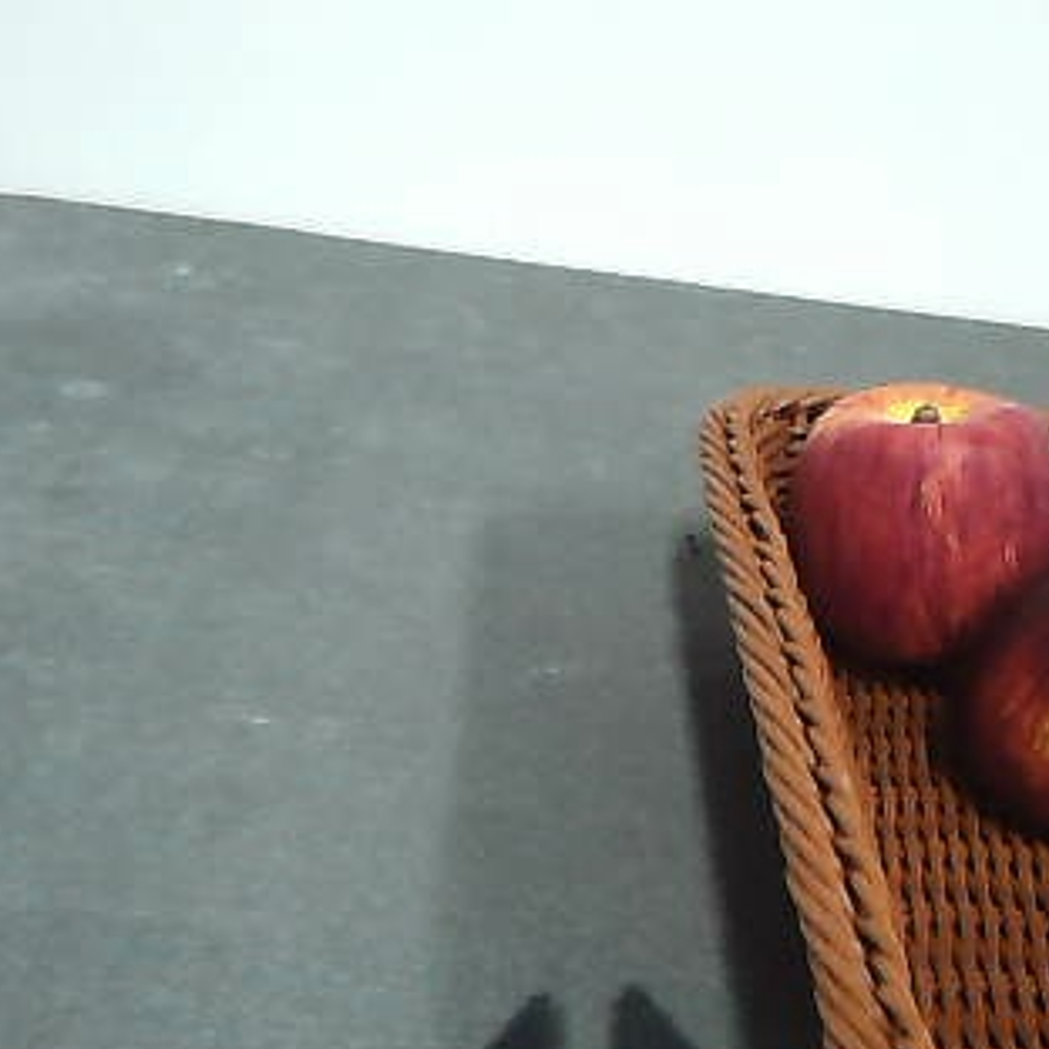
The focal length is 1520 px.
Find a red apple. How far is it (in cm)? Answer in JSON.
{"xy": [926, 502], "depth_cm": 36.7}
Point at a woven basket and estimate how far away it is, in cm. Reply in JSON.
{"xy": [963, 939], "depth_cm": 31.6}
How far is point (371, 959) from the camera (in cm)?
30.3
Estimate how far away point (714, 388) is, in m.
0.604
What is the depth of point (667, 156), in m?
0.691
